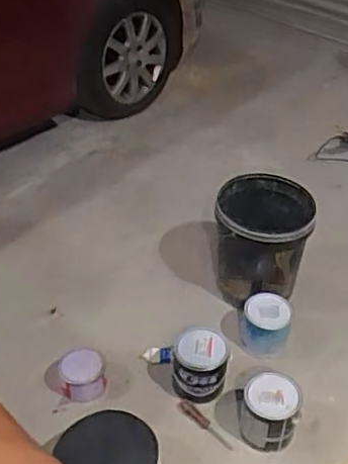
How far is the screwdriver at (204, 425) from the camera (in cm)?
168.8
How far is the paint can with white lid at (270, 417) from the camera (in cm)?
165.3
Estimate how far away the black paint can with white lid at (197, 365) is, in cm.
172.5
